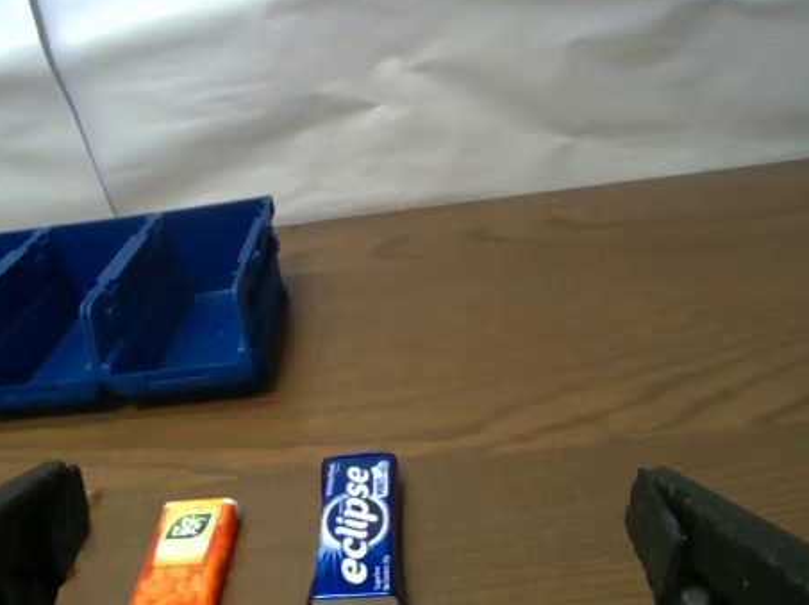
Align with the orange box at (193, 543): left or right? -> left
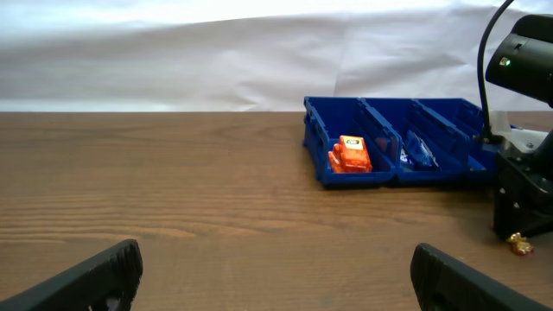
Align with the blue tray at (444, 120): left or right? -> right
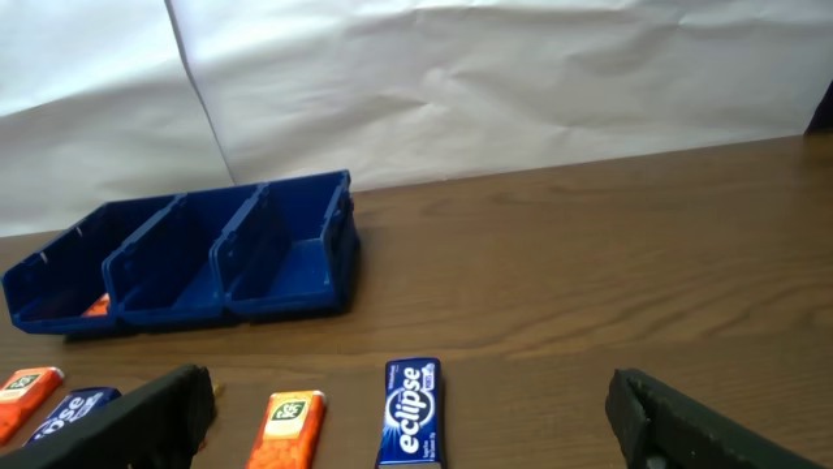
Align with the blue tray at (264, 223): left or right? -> left
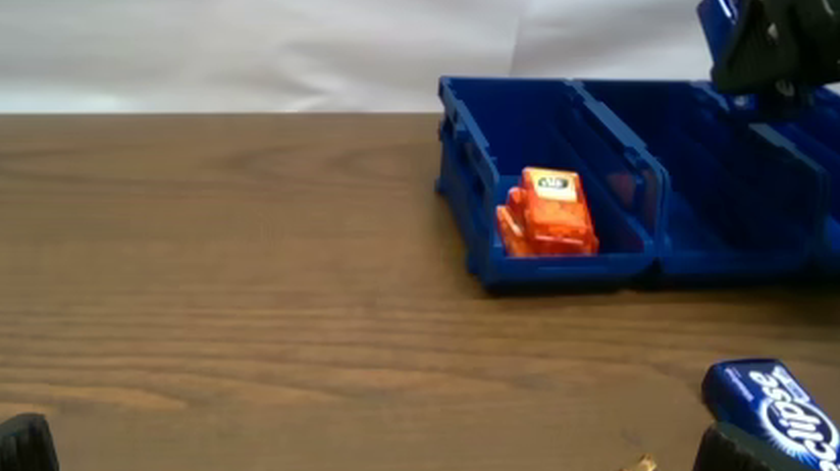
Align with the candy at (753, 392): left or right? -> right
